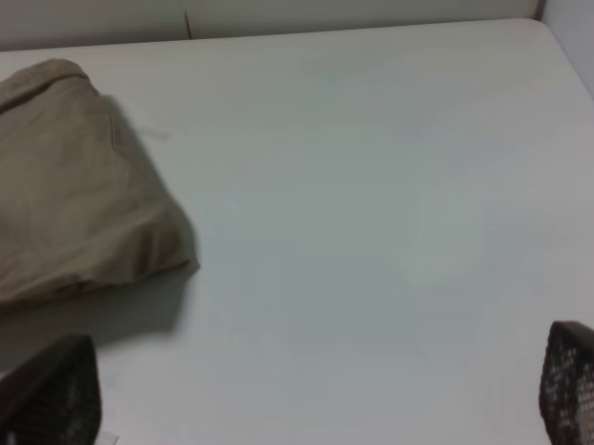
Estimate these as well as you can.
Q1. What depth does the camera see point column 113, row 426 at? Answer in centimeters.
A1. 38.6

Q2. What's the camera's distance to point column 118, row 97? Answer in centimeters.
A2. 61.4

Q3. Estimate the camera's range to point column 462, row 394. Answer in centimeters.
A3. 39.2

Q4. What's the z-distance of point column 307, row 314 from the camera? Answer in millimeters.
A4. 436

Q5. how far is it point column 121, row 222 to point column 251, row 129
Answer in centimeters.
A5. 18.8

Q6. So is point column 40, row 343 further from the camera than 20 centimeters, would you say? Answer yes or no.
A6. Yes

